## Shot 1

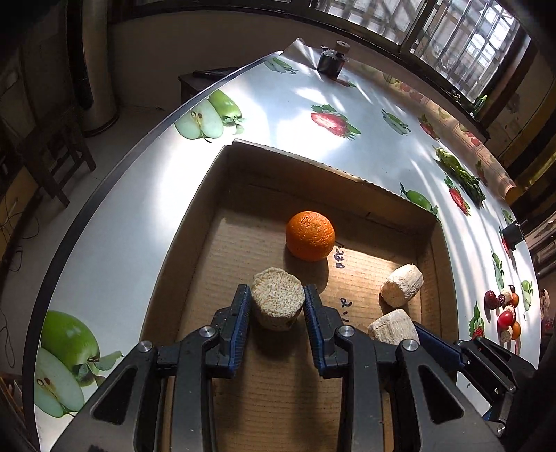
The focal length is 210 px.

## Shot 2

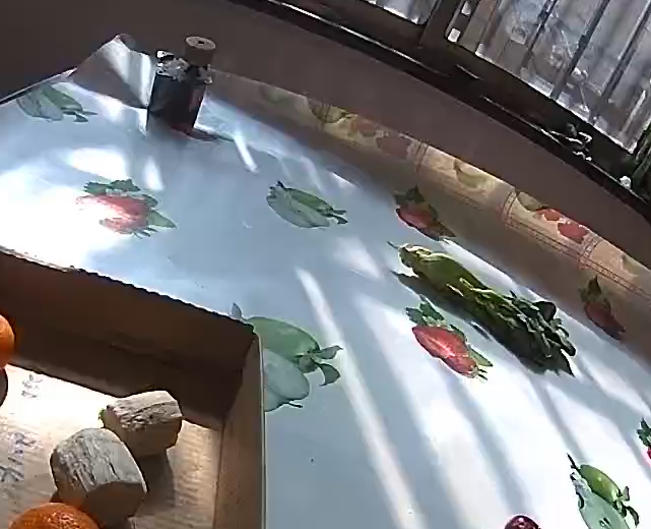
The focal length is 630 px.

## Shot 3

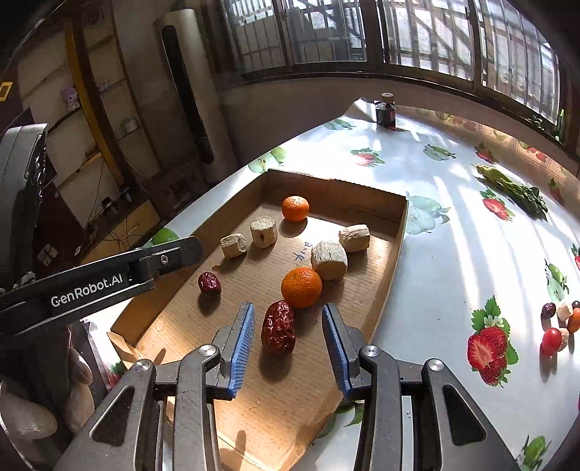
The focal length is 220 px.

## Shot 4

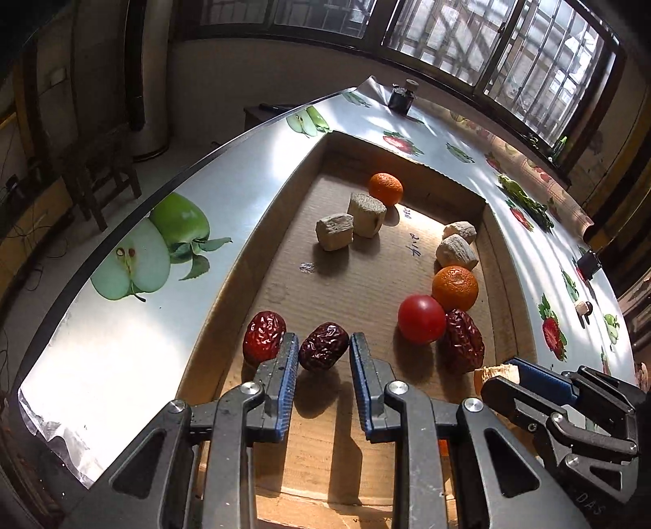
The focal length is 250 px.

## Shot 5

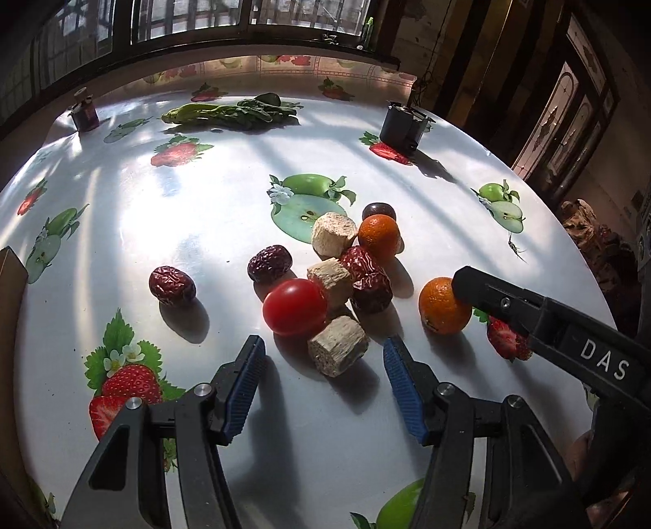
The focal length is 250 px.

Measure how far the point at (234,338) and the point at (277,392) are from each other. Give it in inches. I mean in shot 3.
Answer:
3.8 inches
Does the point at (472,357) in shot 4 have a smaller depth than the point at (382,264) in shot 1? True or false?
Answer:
true
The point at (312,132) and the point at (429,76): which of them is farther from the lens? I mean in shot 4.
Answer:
the point at (429,76)
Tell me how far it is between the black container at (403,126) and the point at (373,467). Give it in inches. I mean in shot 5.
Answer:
14.0 inches
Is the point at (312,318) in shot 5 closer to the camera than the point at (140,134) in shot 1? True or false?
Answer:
true
